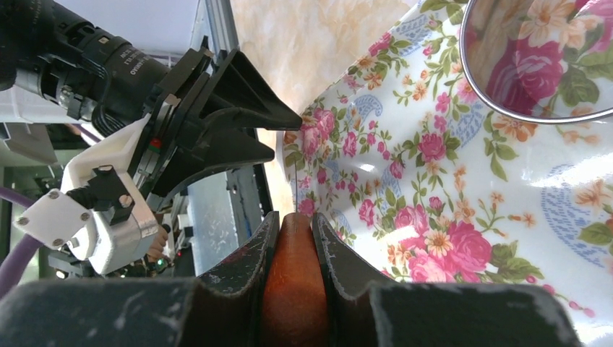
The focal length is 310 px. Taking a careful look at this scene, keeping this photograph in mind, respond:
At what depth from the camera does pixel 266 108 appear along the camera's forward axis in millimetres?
244

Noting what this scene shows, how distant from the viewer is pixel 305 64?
304 mm

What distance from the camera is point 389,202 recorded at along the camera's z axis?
21.1 cm

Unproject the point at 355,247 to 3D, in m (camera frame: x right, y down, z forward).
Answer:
(0.038, 0.057, 0.247)

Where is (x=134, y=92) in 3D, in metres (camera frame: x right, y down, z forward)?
(-0.105, -0.051, 0.189)

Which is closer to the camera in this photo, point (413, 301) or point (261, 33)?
point (413, 301)

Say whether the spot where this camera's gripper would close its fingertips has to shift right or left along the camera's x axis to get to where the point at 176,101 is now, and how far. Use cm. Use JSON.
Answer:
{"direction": "left", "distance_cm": 6.9}

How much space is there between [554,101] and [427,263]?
10.6 cm

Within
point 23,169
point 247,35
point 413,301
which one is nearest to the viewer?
point 413,301

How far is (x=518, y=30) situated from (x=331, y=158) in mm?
159

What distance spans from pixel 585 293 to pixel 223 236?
55.1 centimetres

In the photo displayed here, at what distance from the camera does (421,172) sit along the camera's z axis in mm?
187

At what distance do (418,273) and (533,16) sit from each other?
14.5 centimetres

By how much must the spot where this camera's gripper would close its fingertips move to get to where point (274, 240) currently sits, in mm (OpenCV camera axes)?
(-7, 1, -44)

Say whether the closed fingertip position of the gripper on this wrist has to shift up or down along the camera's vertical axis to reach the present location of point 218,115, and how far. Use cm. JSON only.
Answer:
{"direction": "up", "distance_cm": 5.6}

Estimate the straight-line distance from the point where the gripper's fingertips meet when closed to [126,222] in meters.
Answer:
0.082

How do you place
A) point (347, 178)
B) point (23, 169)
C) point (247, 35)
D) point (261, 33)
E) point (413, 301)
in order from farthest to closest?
point (23, 169) → point (247, 35) → point (261, 33) → point (347, 178) → point (413, 301)

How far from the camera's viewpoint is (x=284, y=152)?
313 millimetres

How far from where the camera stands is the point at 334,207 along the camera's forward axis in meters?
0.270

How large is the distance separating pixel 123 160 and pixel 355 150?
154 millimetres

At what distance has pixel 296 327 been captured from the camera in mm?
70

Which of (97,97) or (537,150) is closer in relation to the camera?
(537,150)

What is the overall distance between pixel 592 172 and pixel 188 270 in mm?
1129

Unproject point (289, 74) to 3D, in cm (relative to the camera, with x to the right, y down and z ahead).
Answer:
(-1.9, -10.8, 33.3)

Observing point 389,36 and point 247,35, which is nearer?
point 389,36

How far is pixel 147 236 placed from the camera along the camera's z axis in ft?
0.513

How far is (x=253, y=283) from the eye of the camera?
0.229 feet
